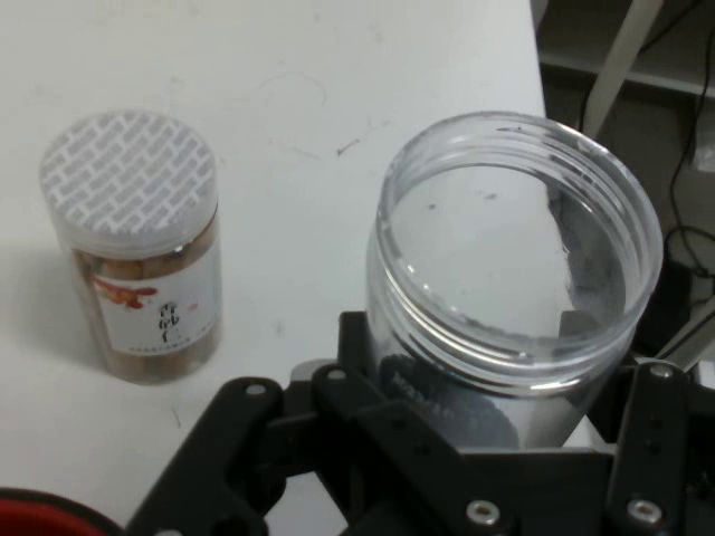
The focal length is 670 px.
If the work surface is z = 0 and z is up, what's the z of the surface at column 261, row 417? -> ~191 mm
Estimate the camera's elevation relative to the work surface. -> ~315 mm
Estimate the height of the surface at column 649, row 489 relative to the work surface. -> ~221 mm
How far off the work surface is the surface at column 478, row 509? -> ~221 mm
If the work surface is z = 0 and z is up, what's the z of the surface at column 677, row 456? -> ~216 mm
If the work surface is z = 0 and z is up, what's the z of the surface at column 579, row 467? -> ~207 mm
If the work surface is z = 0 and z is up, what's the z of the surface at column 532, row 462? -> ~205 mm
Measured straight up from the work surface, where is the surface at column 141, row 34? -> ~0 mm
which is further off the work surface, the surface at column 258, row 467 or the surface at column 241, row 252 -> the surface at column 258, row 467
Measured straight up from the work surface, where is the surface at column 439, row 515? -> ~223 mm
